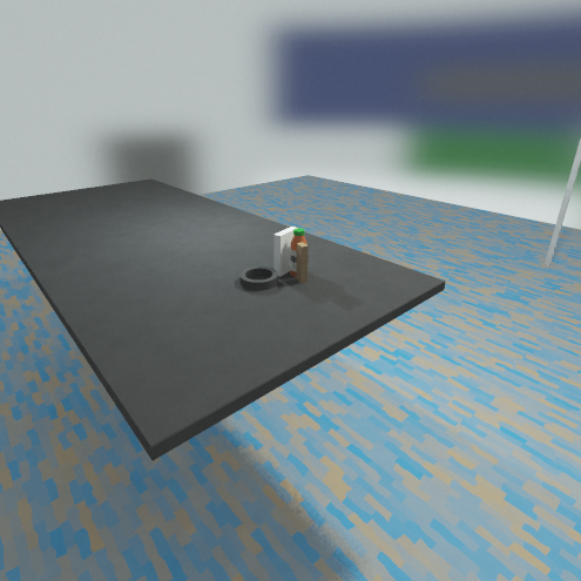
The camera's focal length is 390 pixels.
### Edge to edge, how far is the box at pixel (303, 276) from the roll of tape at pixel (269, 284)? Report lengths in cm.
5.2

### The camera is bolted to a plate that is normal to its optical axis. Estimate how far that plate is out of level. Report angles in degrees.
63

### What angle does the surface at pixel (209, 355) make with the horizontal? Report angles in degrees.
0

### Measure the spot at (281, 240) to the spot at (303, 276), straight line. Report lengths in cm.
11.6

